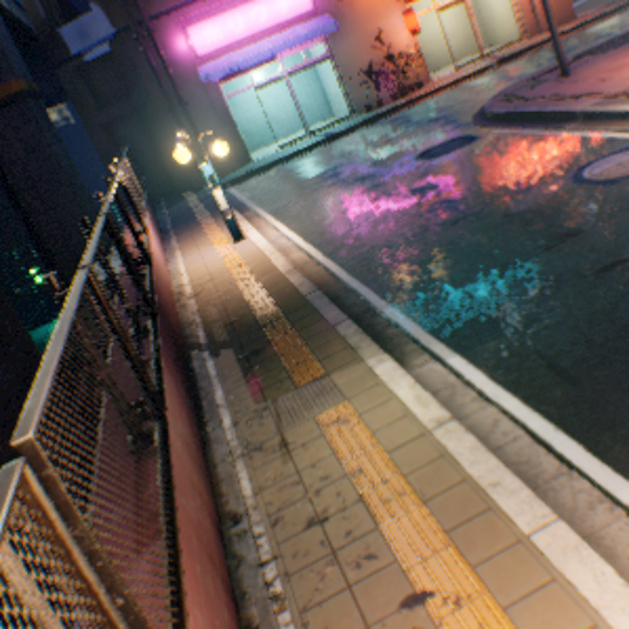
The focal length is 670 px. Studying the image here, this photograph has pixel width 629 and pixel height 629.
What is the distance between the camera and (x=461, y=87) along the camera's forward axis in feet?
73.2

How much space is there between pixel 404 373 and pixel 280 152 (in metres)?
18.6

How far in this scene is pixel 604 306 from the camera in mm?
6338

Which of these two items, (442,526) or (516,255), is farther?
(516,255)

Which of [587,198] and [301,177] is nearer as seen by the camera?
[587,198]

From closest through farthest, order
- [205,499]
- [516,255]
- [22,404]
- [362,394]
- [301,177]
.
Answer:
[205,499] → [362,394] → [22,404] → [516,255] → [301,177]

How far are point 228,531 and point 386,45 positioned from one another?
2252 cm

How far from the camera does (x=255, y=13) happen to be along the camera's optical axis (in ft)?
73.9

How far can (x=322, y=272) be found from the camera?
34.2 ft

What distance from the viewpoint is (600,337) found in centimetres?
591

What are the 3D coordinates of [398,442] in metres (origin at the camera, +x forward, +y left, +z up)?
(5.34, -0.65, -0.97)

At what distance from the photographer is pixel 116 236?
6.63 meters

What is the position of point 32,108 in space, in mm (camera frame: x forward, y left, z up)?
(17777, 7642, 5647)

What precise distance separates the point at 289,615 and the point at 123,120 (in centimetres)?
2263

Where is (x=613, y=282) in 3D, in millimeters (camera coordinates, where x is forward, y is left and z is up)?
(6655, -2948, 341)

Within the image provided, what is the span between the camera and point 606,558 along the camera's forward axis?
12.9 feet

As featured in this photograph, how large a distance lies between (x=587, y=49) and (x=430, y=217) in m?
10.9

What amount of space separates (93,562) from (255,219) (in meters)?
14.0

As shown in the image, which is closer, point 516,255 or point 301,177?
point 516,255

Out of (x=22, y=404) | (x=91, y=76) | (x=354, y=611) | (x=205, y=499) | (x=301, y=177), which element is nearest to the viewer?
(x=354, y=611)

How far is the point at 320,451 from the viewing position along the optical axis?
5.66m

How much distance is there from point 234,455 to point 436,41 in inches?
1014

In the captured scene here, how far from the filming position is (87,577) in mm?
2054
